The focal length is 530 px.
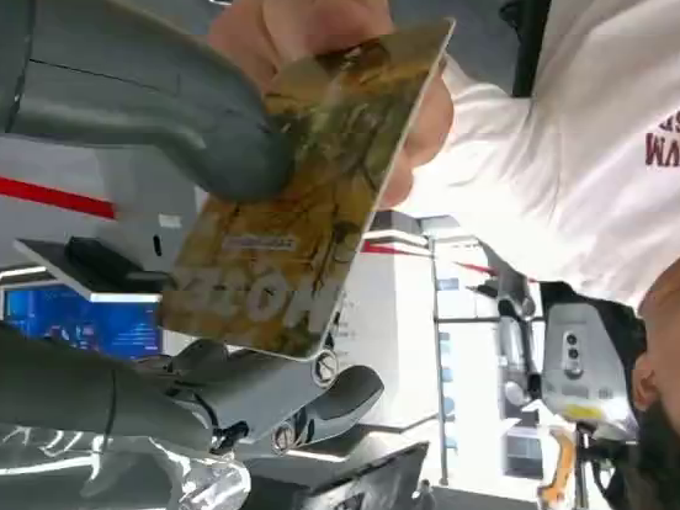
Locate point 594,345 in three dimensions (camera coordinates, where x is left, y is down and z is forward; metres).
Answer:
(-0.762, 0.275, 1.720)

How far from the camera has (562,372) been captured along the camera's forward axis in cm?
178.1

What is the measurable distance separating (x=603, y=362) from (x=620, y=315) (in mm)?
149

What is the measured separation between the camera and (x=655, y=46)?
594mm

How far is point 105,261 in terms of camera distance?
1136 mm

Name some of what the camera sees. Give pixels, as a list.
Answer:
- yellow-brown printed card (303, 202)

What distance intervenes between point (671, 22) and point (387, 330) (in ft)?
18.682

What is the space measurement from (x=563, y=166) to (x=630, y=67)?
0.120 m

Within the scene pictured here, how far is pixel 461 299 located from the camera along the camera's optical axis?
6.772 metres

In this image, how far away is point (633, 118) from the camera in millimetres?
593

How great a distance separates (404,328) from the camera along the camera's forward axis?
20.409ft

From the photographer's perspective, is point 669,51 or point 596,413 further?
point 596,413

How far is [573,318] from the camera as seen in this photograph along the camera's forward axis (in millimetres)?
1777

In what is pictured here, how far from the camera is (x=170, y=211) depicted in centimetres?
124.8

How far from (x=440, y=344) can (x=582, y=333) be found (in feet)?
16.136

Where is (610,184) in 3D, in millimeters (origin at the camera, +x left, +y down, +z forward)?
(-286, -76, 608)

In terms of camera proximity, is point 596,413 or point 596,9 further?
point 596,413
